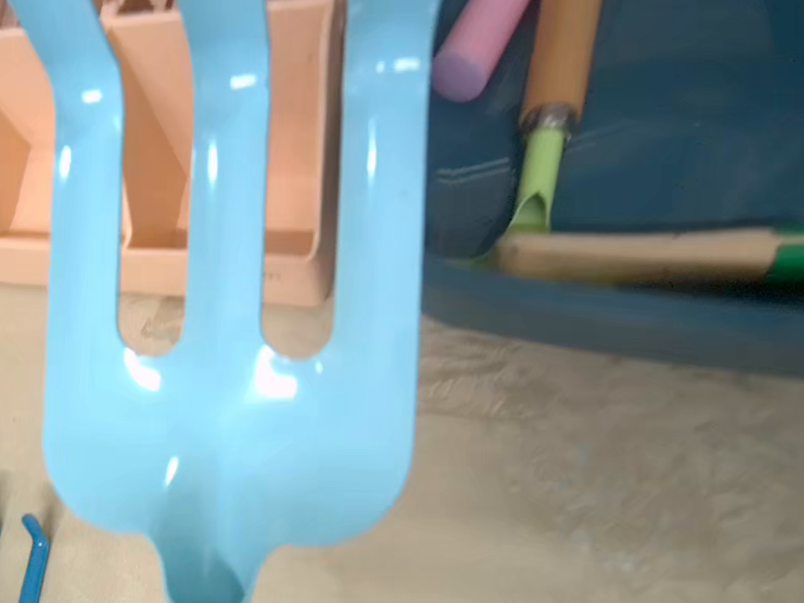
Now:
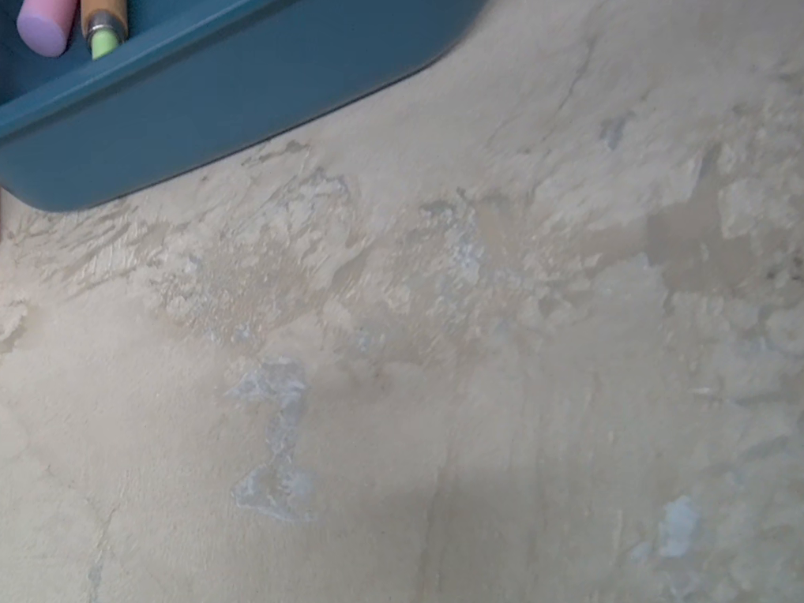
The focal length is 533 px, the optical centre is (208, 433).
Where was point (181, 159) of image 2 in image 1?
[623, 350]
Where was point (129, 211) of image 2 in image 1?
[508, 349]
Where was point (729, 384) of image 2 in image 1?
out of view
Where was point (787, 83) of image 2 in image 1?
out of view
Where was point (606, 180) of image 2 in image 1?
out of view
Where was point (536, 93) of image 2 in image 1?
out of view
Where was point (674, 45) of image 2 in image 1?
out of view
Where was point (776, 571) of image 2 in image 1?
out of view
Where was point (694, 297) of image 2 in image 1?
out of view
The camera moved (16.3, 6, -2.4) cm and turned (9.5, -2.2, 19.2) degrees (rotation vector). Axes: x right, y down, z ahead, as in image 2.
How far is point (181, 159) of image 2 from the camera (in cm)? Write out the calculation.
Match in image 1: (623, 350)
Lens distortion: small, but non-square pixels can throw off triangulation
Estimated depth: about 22.5 cm
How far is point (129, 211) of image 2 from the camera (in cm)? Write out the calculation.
Match in image 1: (508, 349)
Lens distortion: small, but non-square pixels can throw off triangulation
Estimated depth: about 25.3 cm
